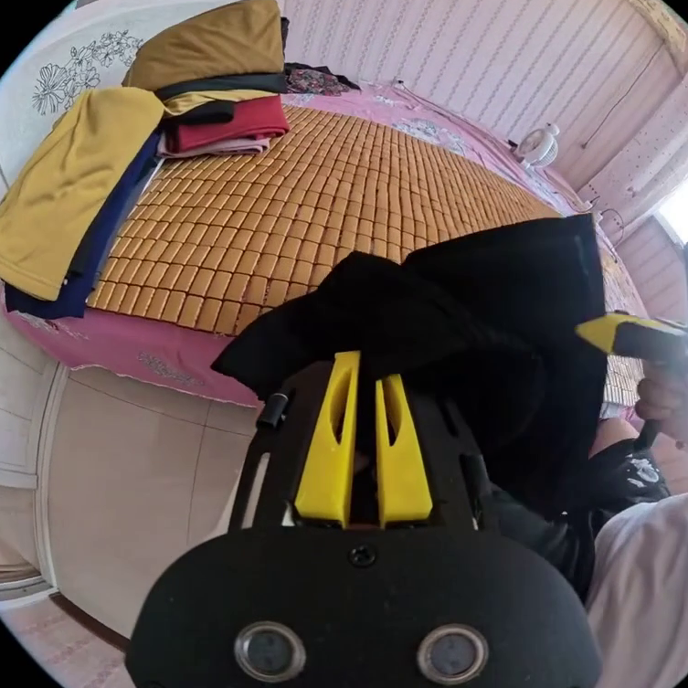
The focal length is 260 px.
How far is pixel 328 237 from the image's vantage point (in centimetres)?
42.3

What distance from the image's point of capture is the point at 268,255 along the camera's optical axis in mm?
383

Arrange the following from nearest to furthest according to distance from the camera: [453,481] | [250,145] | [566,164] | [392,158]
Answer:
1. [453,481]
2. [250,145]
3. [392,158]
4. [566,164]

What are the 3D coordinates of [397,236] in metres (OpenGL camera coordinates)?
(0.100, 0.208, -0.462)

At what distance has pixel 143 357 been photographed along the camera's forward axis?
408 millimetres

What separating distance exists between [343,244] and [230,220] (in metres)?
0.204

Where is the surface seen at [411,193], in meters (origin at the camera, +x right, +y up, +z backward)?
(0.160, 0.376, -0.562)

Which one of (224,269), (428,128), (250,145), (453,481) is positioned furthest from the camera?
(428,128)

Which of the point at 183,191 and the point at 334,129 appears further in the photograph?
the point at 334,129

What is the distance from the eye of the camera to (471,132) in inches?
44.56

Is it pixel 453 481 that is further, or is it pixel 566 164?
pixel 566 164

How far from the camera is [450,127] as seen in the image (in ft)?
3.524

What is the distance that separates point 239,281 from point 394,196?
0.403 metres

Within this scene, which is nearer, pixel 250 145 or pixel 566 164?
pixel 250 145

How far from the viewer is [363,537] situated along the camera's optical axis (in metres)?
0.048

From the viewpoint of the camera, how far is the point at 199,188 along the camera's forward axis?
43.1 centimetres

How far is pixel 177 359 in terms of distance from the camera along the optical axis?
37.9cm

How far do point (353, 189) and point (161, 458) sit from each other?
0.998 metres

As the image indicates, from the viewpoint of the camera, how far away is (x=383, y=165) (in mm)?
599

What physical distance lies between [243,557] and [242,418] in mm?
886

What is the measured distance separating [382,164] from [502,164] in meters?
0.899

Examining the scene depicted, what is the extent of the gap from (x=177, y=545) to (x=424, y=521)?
1.014m

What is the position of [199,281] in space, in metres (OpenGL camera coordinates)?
(-0.212, 0.090, -0.340)
